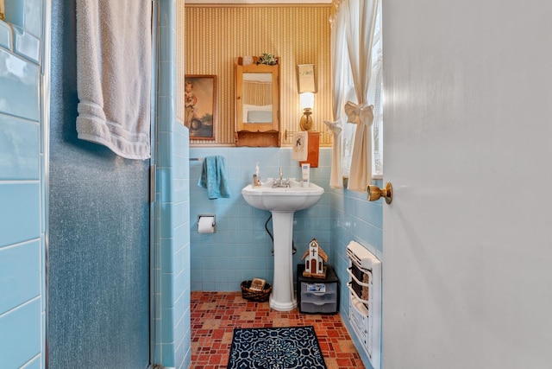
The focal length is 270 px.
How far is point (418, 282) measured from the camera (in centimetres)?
54

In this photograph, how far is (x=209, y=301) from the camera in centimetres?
228

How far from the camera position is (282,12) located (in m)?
2.47

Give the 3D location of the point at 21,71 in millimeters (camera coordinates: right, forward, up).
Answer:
(-439, 469, 194)

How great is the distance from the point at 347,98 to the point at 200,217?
1572 mm

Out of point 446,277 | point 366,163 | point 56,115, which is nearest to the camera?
point 446,277

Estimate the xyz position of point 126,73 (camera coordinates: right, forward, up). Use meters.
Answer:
(-0.52, 0.95, 0.38)

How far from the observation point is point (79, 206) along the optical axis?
2.61 ft

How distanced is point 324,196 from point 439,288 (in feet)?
6.54

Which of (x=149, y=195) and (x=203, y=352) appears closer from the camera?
(x=149, y=195)

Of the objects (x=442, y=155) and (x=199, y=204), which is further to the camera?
(x=199, y=204)

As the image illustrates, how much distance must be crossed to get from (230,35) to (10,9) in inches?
89.9

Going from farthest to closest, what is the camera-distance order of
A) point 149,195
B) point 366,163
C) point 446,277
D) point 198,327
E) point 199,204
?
point 199,204 > point 198,327 > point 366,163 > point 149,195 > point 446,277

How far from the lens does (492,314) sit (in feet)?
1.16

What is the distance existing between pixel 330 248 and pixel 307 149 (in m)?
0.90

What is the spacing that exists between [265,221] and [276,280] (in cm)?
53

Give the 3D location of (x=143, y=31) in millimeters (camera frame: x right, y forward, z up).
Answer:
(-516, 1062, 595)

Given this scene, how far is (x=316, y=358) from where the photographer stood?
1540 mm

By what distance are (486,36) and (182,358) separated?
1.67 m

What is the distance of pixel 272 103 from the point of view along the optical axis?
2482 mm

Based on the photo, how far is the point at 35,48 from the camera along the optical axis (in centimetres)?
50

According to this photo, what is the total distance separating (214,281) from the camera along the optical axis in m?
2.46
